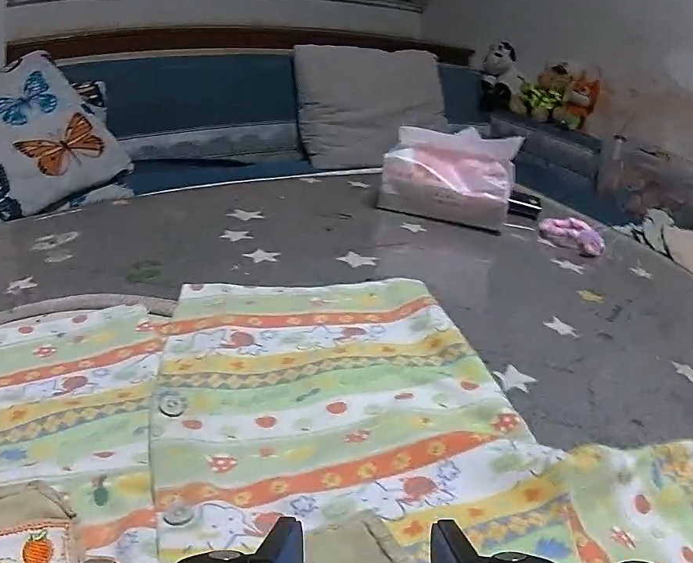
[request] Locate a blue sofa with one point.
[reply] (208, 103)
[request] Where in the image can you see a butterfly-printed cushion?
[reply] (6, 146)
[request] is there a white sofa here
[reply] nope
[request] Does the point at (298, 89) lie beyond 1.6 meters of the camera?
[reply] yep
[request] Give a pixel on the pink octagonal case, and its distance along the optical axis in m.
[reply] not in this picture
